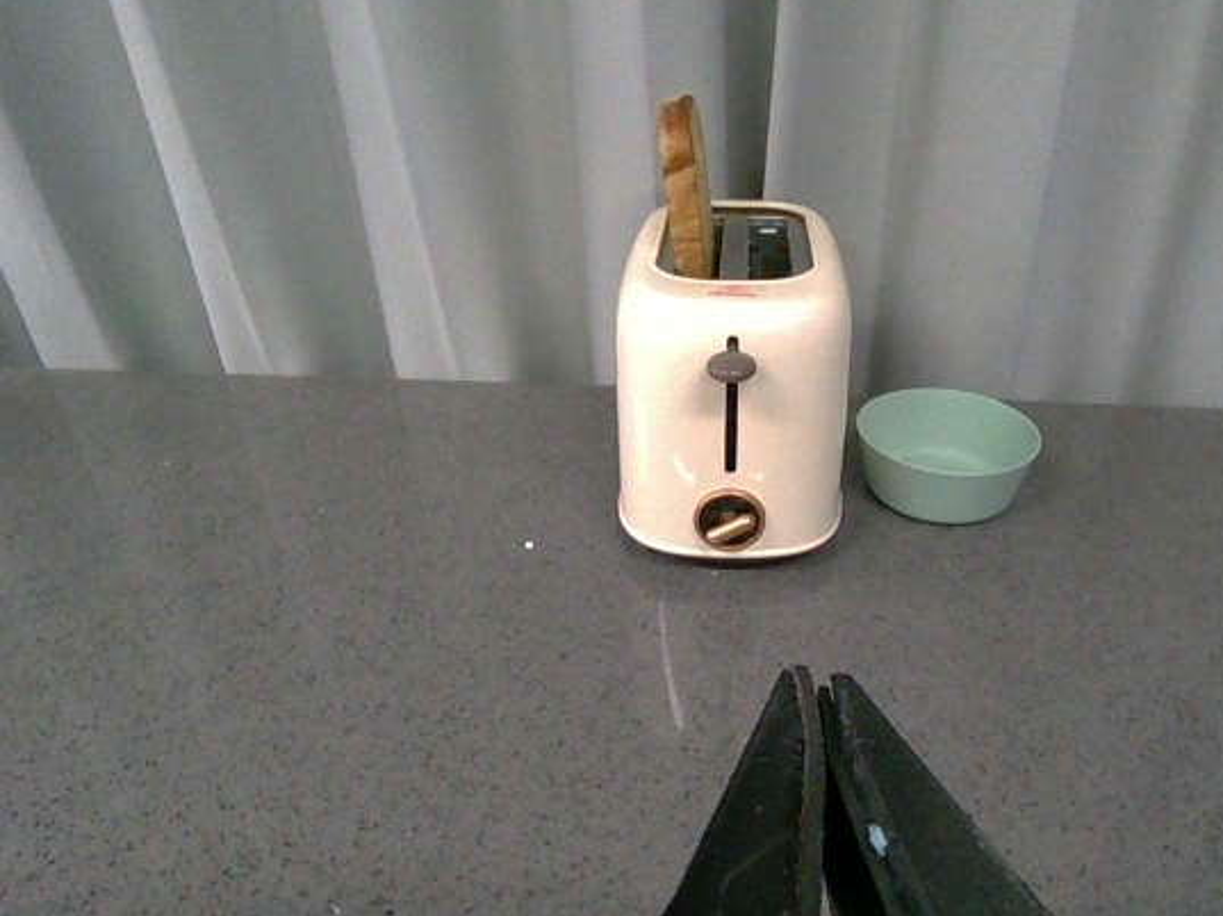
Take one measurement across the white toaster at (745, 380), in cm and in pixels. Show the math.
Actual span ~ 12.0 cm
Edges: (618, 380), (846, 380)
Span in the image = 846 - 618 = 228 px
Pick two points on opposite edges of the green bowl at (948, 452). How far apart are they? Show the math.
Actual span ~ 11.6 cm
Edges: (864, 455), (1037, 455)
Span in the image = 1037 - 864 = 173 px
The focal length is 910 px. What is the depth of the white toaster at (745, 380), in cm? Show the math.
Depth = focal length * actual span / span in the image = 910 * 12.0 / 228 = 47.9 cm
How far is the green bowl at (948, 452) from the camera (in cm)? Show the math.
Depth = focal length * actual span / span in the image = 910 * 11.6 / 173 = 61.0 cm
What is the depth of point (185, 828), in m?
0.38
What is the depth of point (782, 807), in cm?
7.5
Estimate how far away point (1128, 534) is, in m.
0.58
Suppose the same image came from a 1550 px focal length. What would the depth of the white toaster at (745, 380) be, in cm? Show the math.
Depth = focal length * actual span / span in the image = 1550 * 12.0 / 228 = 81.6 cm
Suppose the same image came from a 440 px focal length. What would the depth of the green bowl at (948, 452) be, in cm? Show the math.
Depth = focal length * actual span / span in the image = 440 * 11.6 / 173 = 29.5 cm
